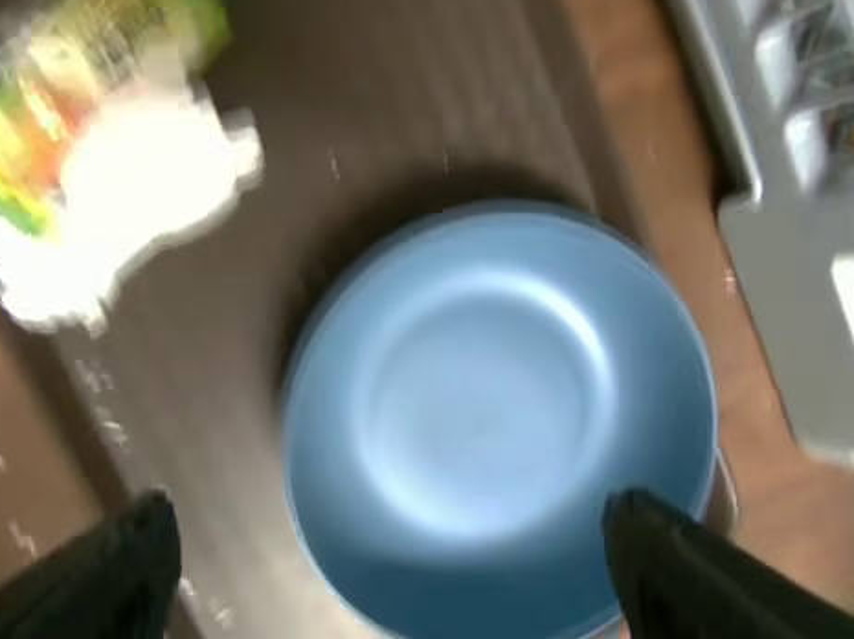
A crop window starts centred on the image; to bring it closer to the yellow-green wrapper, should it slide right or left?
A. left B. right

A. left

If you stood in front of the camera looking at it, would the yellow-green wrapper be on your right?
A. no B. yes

B. yes

